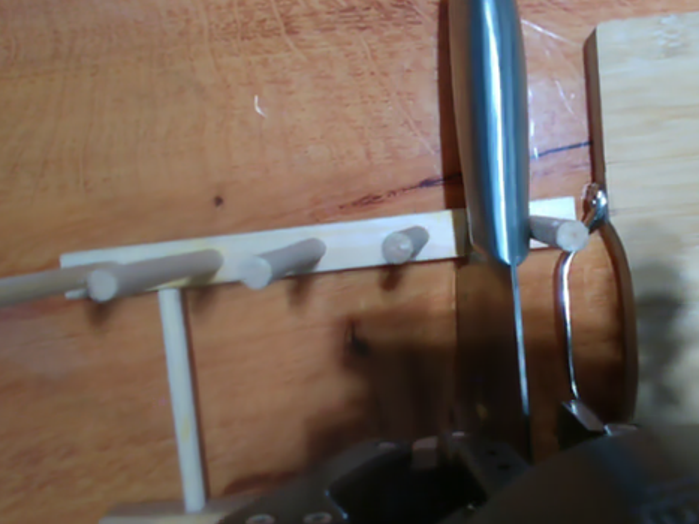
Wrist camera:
<question>Tell me the distance from the camera to pixel 132,163.</question>
<answer>30.4 cm</answer>
<question>Report the depth value at pixel 23,35.</question>
<answer>30.6 cm</answer>
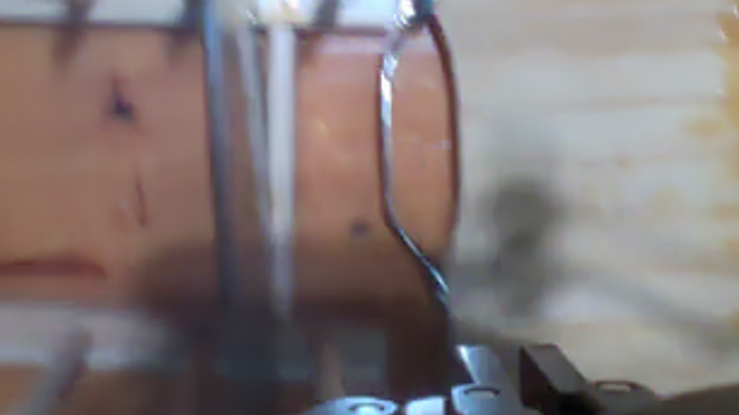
<question>Tell me the distance from the camera to pixel 390,218.</question>
<answer>39.9 cm</answer>
<question>Report the depth value at pixel 677,66.</question>
<answer>38.3 cm</answer>
